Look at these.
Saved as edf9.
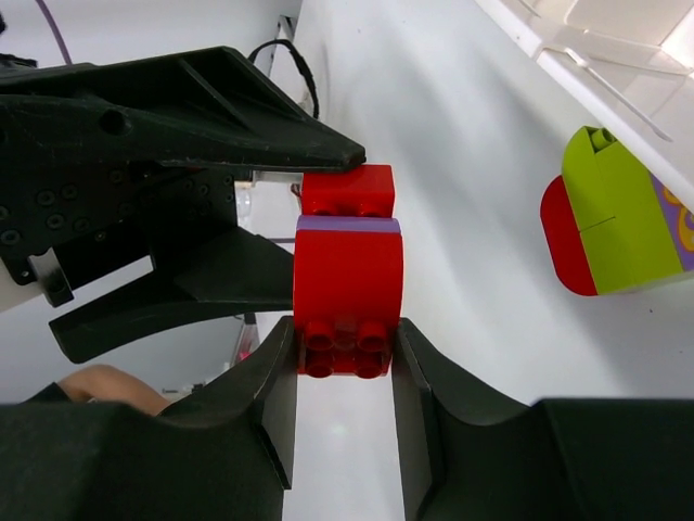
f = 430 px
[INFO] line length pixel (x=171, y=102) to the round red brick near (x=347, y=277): 103 millimeters
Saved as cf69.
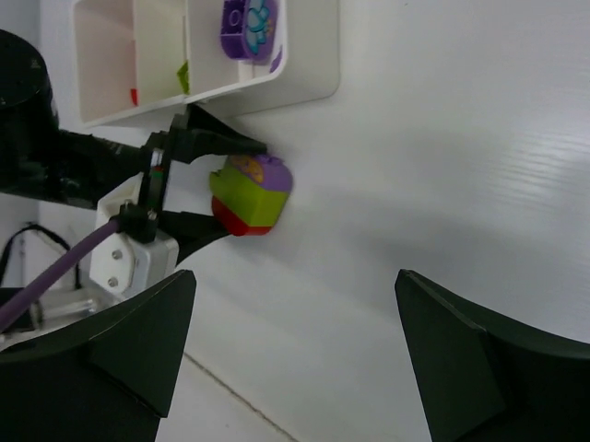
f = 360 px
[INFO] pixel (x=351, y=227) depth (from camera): 321 millimeters
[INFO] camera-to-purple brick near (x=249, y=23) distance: 319 millimeters
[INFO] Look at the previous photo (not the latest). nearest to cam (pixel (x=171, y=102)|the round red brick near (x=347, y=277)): the round red brick near (x=347, y=277)
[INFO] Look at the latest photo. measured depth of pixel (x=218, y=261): 430 millimeters
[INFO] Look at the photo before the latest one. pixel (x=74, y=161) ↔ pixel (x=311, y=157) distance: 76 millimeters
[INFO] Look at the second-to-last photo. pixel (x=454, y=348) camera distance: 339 millimeters
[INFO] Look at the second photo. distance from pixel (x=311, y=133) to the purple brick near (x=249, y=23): 111 millimeters
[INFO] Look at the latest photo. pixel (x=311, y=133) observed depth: 337 millimeters
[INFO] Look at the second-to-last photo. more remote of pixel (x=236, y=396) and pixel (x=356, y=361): pixel (x=356, y=361)
